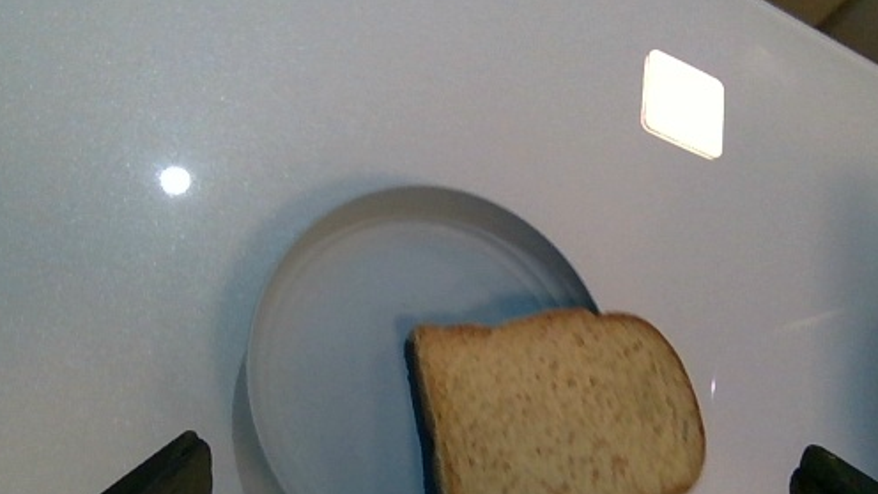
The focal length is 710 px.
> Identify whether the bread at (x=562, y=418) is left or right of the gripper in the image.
right
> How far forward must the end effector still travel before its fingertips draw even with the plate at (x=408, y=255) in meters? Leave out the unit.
0.267
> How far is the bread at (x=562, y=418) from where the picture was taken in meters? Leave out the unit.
0.348
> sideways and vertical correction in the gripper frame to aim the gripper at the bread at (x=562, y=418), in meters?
right: 0.055, then down: 0.149
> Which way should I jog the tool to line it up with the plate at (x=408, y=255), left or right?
left
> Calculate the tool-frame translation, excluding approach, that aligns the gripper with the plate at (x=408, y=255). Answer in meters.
left: 0.022, then down: 0.093
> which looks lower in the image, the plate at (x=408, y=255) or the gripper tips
the gripper tips
